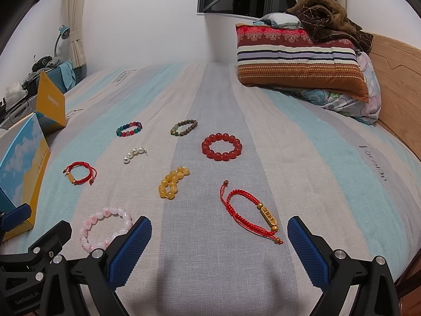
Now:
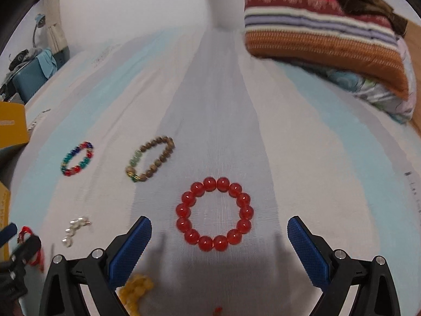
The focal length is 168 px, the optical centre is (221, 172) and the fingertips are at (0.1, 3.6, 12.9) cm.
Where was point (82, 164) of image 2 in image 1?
[135, 130]
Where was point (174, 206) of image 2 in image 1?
[200, 143]
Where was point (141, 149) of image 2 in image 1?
[178, 124]
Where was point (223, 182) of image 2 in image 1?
[226, 135]
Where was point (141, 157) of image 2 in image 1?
[178, 127]
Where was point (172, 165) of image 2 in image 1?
[197, 131]
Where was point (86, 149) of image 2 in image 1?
[137, 125]
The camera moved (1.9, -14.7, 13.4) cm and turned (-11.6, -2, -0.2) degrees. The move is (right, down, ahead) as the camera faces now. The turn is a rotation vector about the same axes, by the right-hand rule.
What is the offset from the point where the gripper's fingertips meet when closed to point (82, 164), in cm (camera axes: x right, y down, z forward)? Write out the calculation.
Match in image 1: (135, 130)
Lens distortion: too large to triangulate
Estimated depth: about 17.5 cm
Right of the camera: about -19.5 cm
Down from the camera: about -1.2 cm
Offset = (right, down, depth) - fingertips = (-19.5, -1.2, 17.5) - (0.1, 3.6, 12.9) = (-19.6, -4.8, 4.6) cm
Between the fingers? no
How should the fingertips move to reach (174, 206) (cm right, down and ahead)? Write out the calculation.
Match in image 1: (200, 143)
Lens distortion: small
Without the rotation = (200, 143) rotated by (11.6, 2, 0.2) degrees = (205, 106)
Shift in y = 106 - 206 = -100 px
Pixels from centre = 106 - 172 = -66 px
Depth = (focal length * move down - pixels from centre * move ahead) / shift = (168 * (-14.7) - (-66) * 13.4) / (-100) = (-2469.6 - (-884.4)) / (-100) = -1585.2 / (-100) = 15.9 cm
Right of the camera: about -4.6 cm
Down from the camera: about 3.3 cm
Offset = (right, down, depth) - fingertips = (-4.6, 3.3, 15.9) - (0.1, 3.6, 12.9) = (-4.7, -0.3, 3.0) cm
Between the fingers? no
